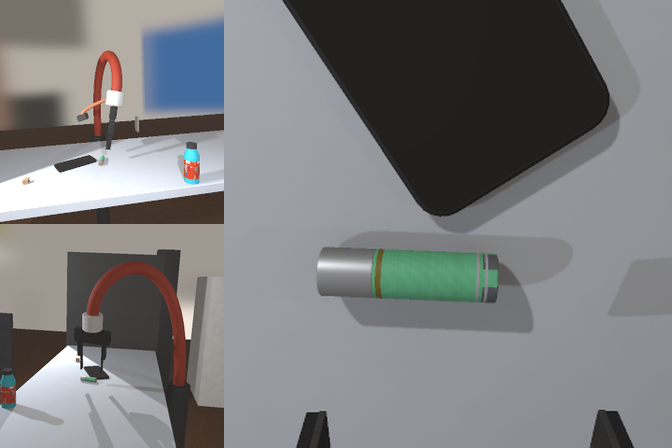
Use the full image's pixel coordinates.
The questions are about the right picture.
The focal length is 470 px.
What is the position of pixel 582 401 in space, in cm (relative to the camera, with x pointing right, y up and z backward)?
(5.6, -7.5, -19.8)

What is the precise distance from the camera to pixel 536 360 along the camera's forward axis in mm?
194

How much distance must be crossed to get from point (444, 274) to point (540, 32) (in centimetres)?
8.7

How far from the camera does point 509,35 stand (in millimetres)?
155

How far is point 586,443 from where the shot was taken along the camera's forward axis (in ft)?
0.67

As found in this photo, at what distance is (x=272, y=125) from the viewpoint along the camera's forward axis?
0.17 m

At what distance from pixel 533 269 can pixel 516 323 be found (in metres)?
0.02

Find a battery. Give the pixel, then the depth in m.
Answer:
[408,274], 0.167 m

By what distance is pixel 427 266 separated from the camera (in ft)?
0.55

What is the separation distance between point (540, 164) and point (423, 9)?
0.219ft

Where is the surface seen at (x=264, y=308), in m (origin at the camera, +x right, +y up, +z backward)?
(-0.075, -0.034, -0.190)

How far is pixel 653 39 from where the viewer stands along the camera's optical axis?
0.16 m

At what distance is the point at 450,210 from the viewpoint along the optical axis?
0.559ft

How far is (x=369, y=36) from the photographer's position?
0.16 meters

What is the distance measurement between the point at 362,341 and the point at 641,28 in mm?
156
